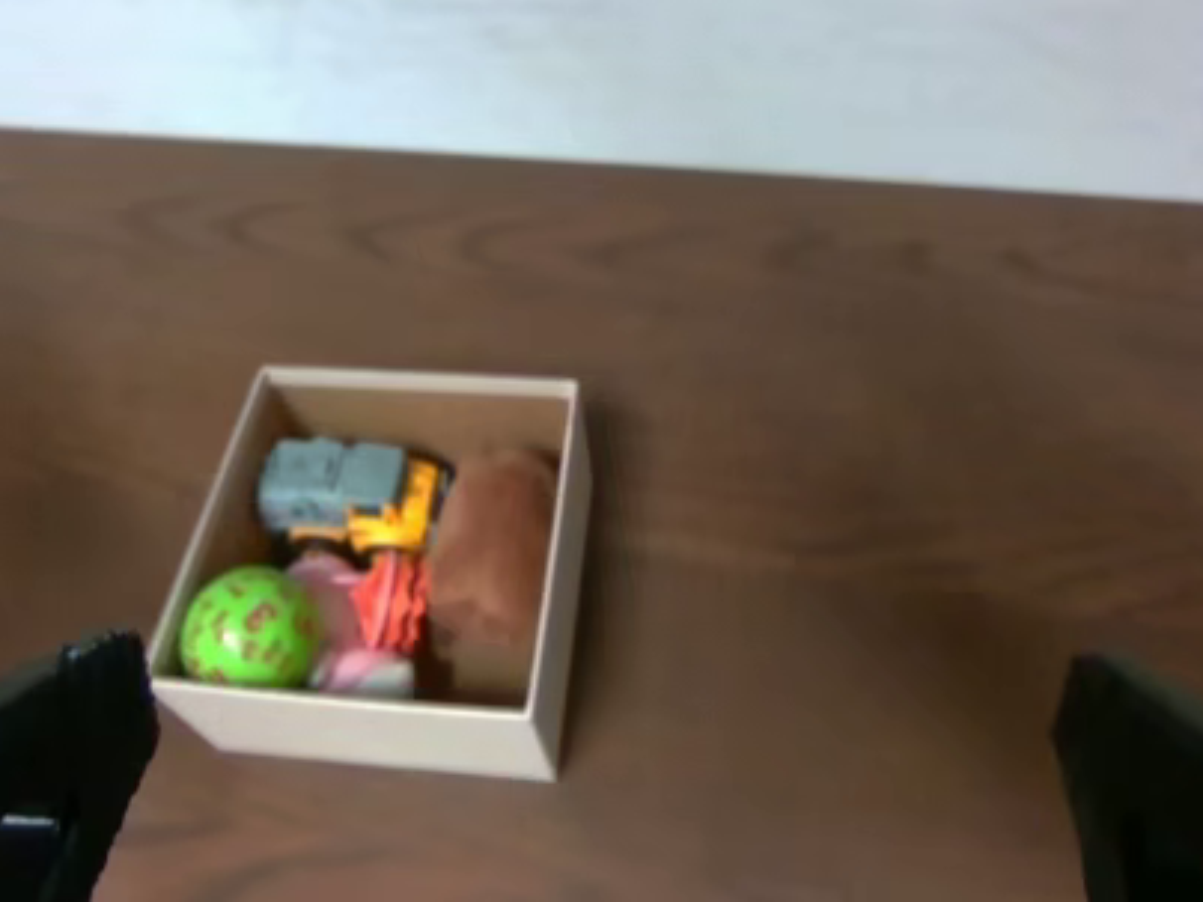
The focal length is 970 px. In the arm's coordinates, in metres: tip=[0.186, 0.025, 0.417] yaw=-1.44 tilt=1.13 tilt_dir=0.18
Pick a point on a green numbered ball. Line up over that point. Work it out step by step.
Green numbered ball: at (251, 629)
Where the gripper would land: below the image
Gap right in the image ~ -0.201 m
Gap up in the image ~ 0.160 m
Image right, in the arm's axes = (cos(yaw), sin(yaw)) = (cos(-1.44), sin(-1.44)) = (0.130, -0.991)
Image up, in the arm's axes = (-sin(yaw), cos(yaw)) = (0.991, 0.130)
Move = gap right * image right + gap up * image up = -0.201 * (0.130, -0.991) + 0.160 * (0.991, 0.130) = (0.132, 0.220) m
Target = tip + move = (0.186, 0.025) + (0.132, 0.220) = (0.318, 0.245) m
Length of the move = sqrt(0.132**2 + 0.220**2) = 0.257 m
Lined up already (within 0.02 m)? 0.257 >= 0.02, so no
